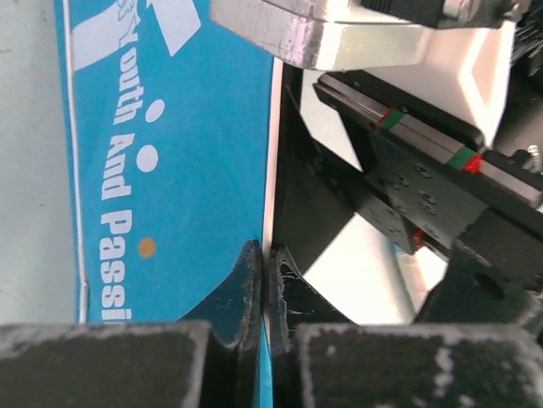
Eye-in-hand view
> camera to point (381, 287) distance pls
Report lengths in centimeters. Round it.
Around 33 centimeters.
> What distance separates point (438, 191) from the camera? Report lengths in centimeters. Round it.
Its depth is about 11 centimeters.
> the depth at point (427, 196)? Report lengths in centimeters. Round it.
About 12 centimeters.
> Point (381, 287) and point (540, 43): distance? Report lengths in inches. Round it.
About 9 inches apart.
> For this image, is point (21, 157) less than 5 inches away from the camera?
No.
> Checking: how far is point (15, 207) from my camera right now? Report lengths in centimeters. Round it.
Somewhere near 24 centimeters.
